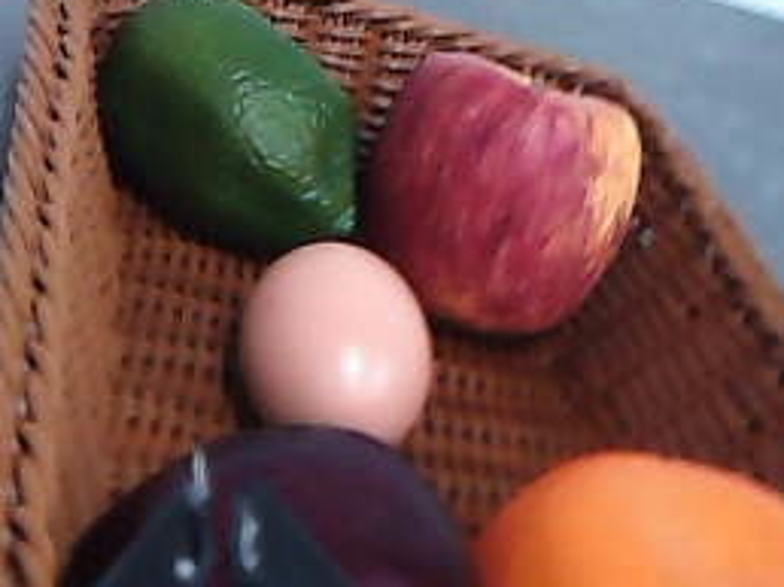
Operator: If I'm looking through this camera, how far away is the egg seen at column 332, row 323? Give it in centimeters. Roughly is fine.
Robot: Roughly 30 centimeters.
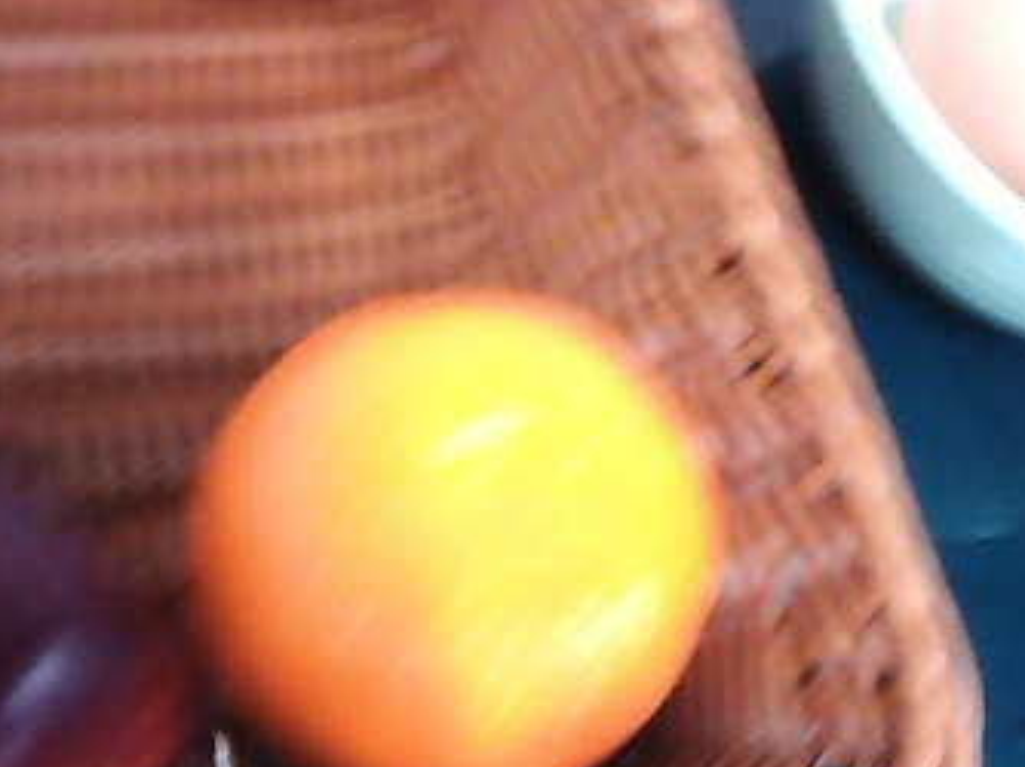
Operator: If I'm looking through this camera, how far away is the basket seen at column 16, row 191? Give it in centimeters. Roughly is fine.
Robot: Roughly 25 centimeters.
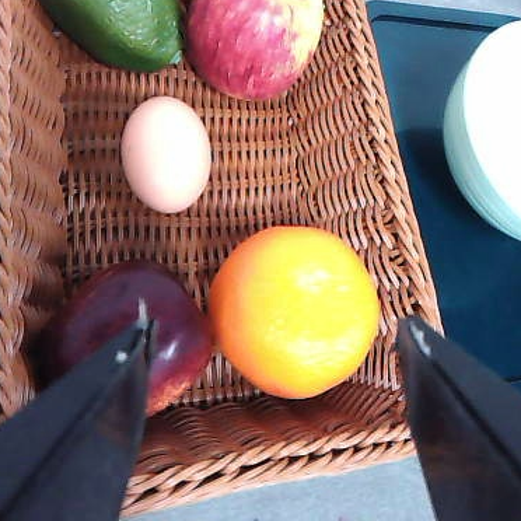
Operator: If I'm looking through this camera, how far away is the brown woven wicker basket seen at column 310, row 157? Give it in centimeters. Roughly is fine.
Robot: Roughly 36 centimeters.
